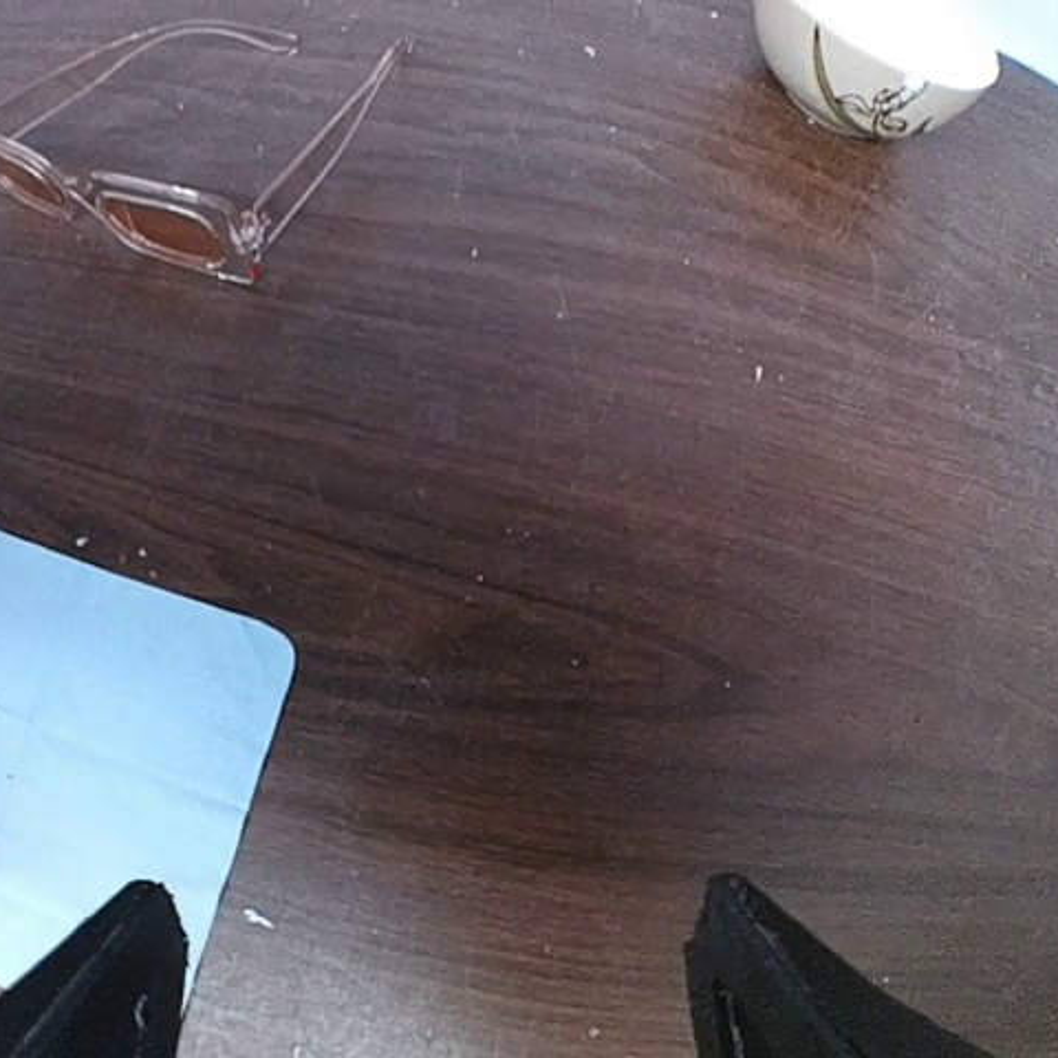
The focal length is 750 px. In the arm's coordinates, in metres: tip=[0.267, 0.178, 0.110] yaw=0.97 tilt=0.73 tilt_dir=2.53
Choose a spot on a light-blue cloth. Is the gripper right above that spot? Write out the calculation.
Light-blue cloth: pixel (71, 721)
Spot straight below the gripper: (432, 842)
Offset right in the picture ≈ -0.107 m
Offset up in the picture ≈ 0.031 m
Picture right, in the arm's axes = (cos(yaw), sin(yaw)) = (cos(0.97), sin(0.97)) = (0.565, 0.825)
Picture up, in the arm's axes = (-sin(yaw), cos(yaw)) = (-0.825, 0.565)
Move = offset right × picture right + offset up × picture up = -0.107 × (0.565, 0.825) + 0.031 × (-0.825, 0.565) = (-0.086, -0.071) m
New position = tip + move = (0.267, 0.178) + (-0.086, -0.071) = (0.181, 0.107) m
Distance to move = √((-0.086)² + (-0.071)²) = 0.112 m
Lined up (within 0.02 m)? 0.112 ≥ 0.02, so no
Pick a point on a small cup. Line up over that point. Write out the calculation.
Small cup: pixel (880, 71)
Spot straight below the gripper: (432, 842)
Offset right in the picture ≈ 0.178 m
Offset up in the picture ≈ 0.254 m
Picture right, in the arm's axes = (cos(yaw), sin(yaw)) = (cos(0.97), sin(0.97)) = (0.565, 0.825)
Picture up, in the arm's axes = (-sin(yaw), cos(yaw)) = (-0.825, 0.565)
Move = offset right × picture right + offset up × picture up = 0.178 × (0.565, 0.825) + 0.254 × (-0.825, 0.565) = (-0.109, 0.290) m
New position = tip + move = (0.267, 0.178) + (-0.109, 0.290) = (0.158, 0.468) m
Distance to move = √((-0.109)² + 0.290²) = 0.310 m
Lined up before the move (within 0.02 m)? 0.310 ≥ 0.02, so no
